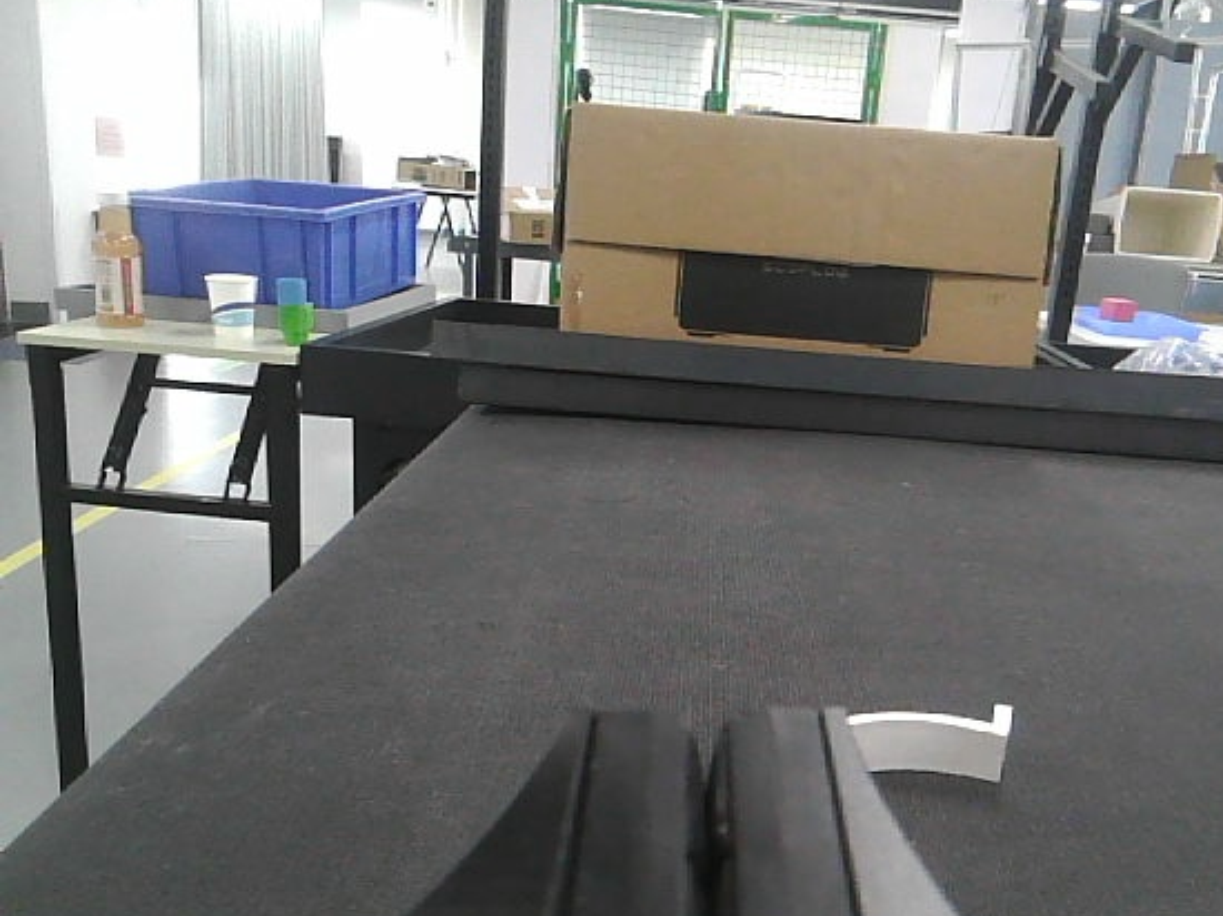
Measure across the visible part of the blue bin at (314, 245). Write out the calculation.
True span ≈ 44.3 cm
Edge pixels: (134, 231), (417, 253)
Span in the image = √((417 − 134)² + (253 − 231)²) = 284 px
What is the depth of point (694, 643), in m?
0.567
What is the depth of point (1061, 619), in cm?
63.5
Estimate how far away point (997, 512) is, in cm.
82.6
